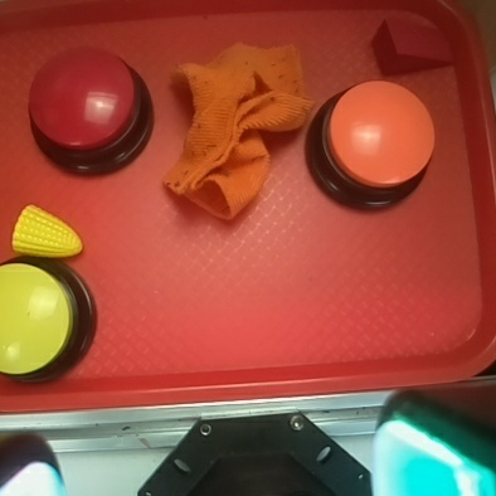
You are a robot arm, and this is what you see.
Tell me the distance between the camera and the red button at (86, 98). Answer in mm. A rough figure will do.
262 mm from the camera.

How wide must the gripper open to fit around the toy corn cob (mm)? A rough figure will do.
29 mm, roughly.

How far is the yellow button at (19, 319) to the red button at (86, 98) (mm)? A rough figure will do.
That's roughly 147 mm.

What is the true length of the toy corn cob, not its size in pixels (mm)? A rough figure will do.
Around 41 mm, longest side.

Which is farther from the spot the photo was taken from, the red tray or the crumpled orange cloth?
The red tray is further away.

